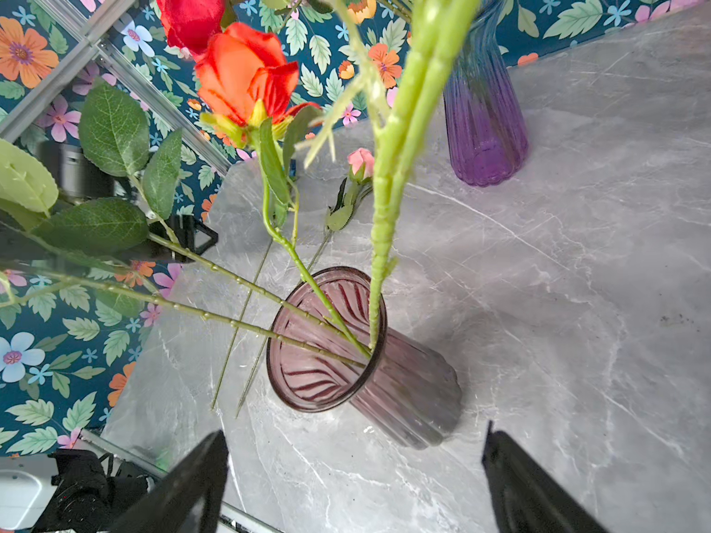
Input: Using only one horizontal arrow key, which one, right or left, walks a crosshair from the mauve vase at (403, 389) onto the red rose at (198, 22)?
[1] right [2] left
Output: 2
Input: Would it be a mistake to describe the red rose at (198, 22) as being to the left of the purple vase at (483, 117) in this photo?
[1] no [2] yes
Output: 1
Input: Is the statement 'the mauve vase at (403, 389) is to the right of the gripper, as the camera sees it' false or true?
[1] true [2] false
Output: 1
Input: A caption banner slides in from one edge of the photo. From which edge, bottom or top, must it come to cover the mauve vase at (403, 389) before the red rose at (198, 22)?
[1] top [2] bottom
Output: 2
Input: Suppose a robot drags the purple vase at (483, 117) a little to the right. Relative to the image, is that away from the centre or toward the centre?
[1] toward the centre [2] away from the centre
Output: 2
